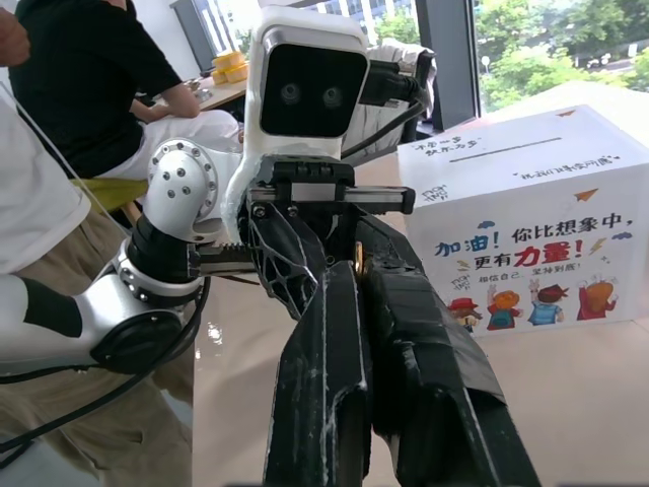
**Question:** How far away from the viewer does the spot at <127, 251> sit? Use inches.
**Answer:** ~11.8 inches

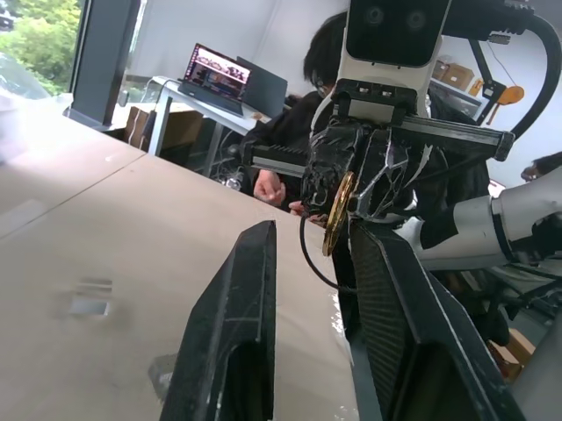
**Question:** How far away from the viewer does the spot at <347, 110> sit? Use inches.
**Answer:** ~6.4 inches

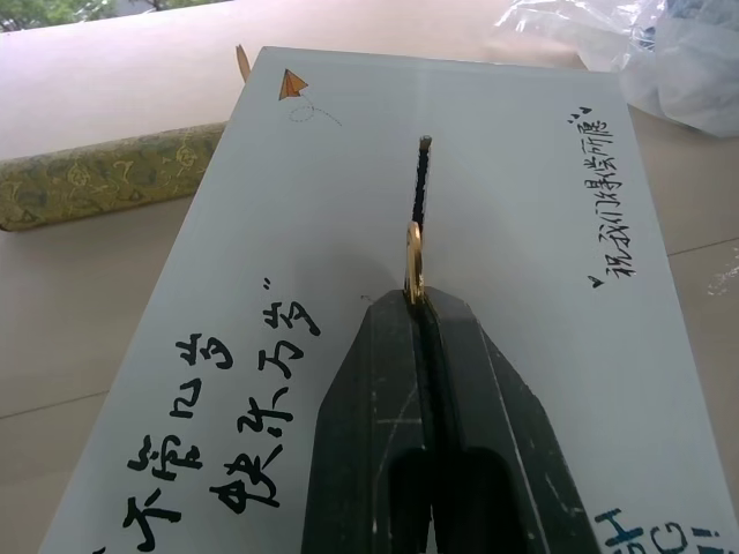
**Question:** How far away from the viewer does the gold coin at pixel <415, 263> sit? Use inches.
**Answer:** ~3.9 inches

